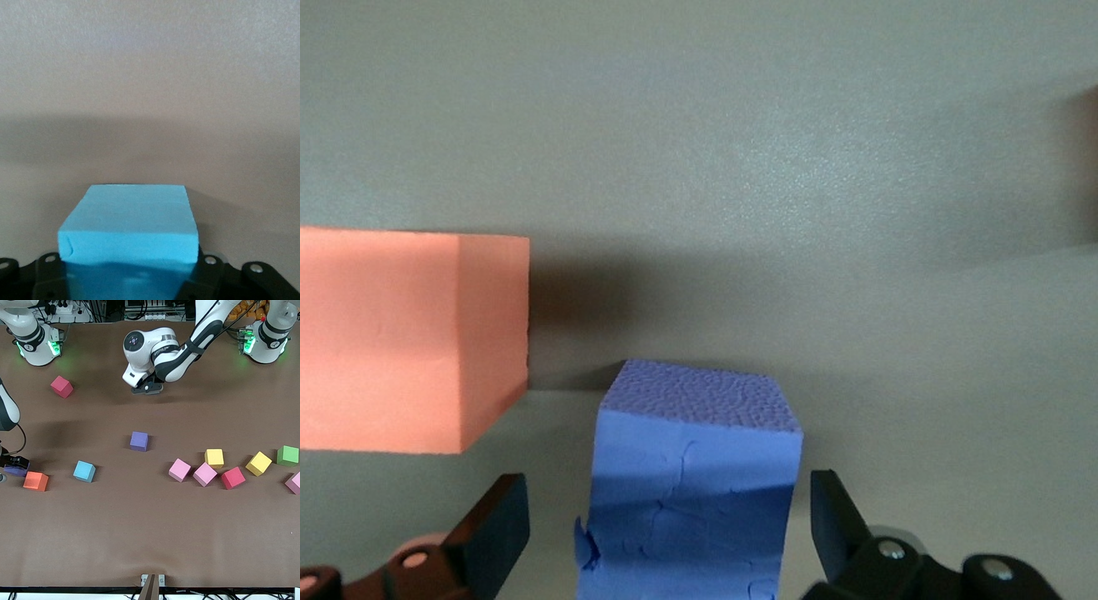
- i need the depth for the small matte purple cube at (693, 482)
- ~135 millimetres
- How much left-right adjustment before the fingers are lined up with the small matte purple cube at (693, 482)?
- 8 millimetres right
